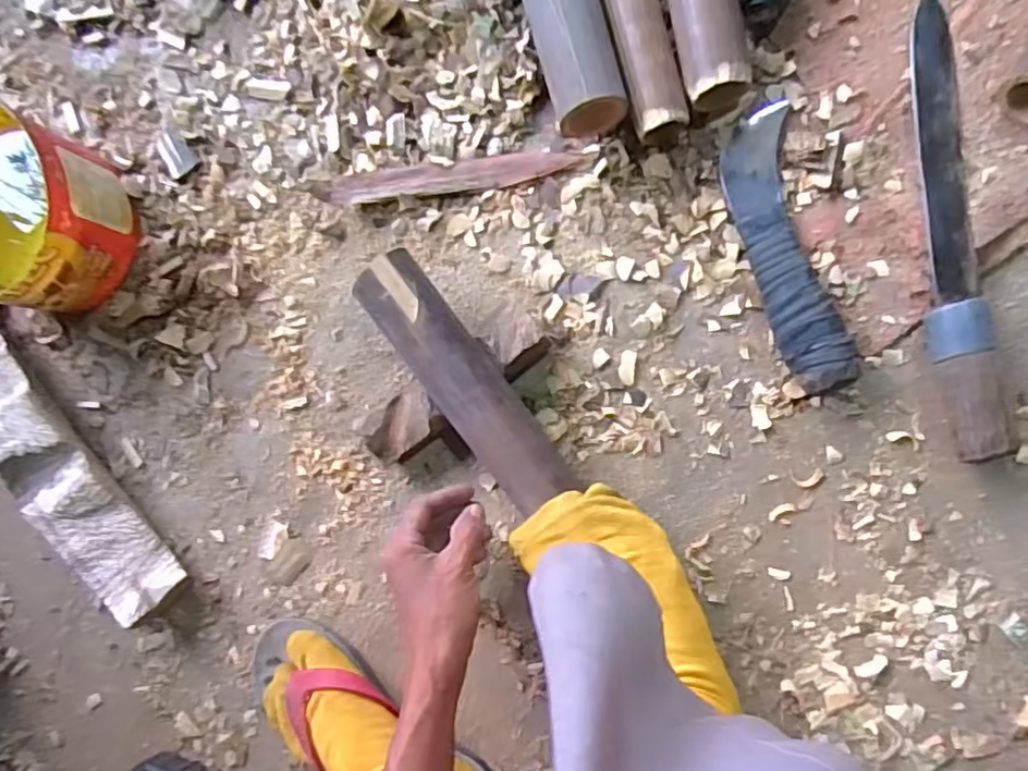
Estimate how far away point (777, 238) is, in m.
0.476
